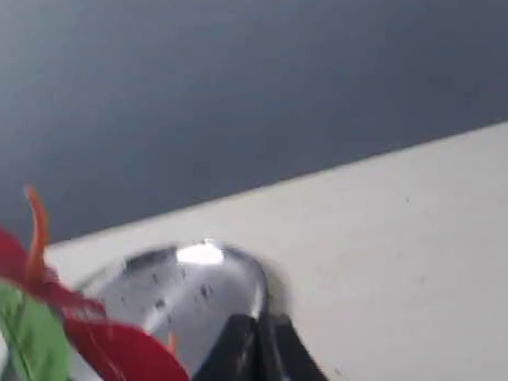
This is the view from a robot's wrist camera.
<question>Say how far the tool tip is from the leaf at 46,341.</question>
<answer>About 26.8 centimeters from the leaf at 46,341.</answer>
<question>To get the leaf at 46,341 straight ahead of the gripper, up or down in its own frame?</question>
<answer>Go down.</answer>
